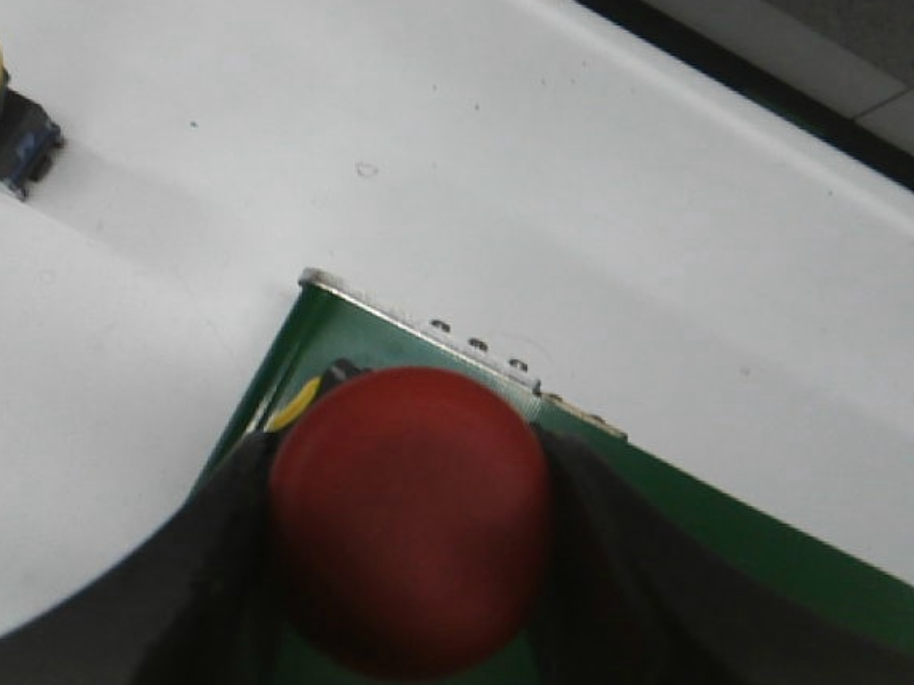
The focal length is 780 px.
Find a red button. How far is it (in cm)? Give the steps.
Position in the image: (411, 506)
Edge pixels: (410, 368), (410, 679)
Apparent size = 679 - 368 = 311 px
Real size ≈ 4.0 cm
Distance from the camera = focal length × real size / apparent size = 780 × 4.0 / 311 = 10.0 cm
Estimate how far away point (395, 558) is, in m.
0.098
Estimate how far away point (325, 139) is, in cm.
32.0
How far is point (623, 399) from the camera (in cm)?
32.2
